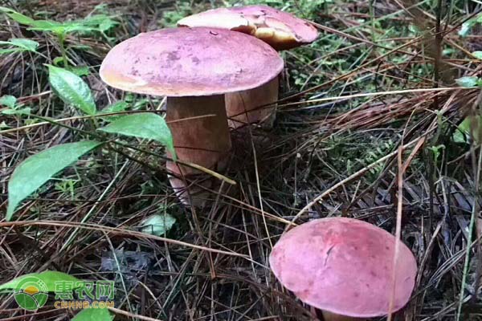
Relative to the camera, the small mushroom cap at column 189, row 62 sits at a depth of 37.7 cm.
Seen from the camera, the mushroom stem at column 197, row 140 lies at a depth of 43.5 cm.
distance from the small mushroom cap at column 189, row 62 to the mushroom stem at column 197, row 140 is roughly 7.1 cm
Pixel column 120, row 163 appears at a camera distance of 46.5 cm.
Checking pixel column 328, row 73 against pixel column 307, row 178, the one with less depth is pixel column 307, row 178.
